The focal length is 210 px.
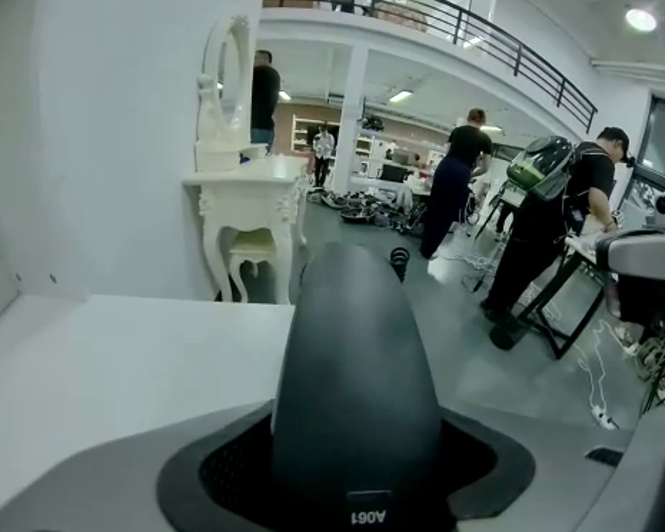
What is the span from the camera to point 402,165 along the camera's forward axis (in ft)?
10.37

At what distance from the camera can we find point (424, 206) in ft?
8.16

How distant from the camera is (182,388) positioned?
13.0 cm

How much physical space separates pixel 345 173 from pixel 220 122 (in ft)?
7.81

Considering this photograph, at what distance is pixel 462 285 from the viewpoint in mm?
1706

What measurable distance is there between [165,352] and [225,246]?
3.243 ft

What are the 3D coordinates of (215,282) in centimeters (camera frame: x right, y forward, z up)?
(-65.5, 113.3, -7.9)

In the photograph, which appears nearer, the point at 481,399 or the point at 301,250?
the point at 481,399

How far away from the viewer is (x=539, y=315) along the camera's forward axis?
1374mm

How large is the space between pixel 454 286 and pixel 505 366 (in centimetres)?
80.3

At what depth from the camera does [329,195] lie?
9.981 ft

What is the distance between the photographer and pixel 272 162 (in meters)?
1.16

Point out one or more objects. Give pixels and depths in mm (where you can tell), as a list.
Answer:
- handset (352,376): 74 mm
- tabletop (103,362)

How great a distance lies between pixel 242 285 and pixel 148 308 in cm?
98.5

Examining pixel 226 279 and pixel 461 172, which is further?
pixel 461 172

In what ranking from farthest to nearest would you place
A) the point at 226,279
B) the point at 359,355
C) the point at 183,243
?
the point at 226,279 → the point at 183,243 → the point at 359,355

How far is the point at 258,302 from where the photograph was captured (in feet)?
4.13

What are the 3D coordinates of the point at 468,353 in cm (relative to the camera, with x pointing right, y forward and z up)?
(80.7, 107.0, -50.6)
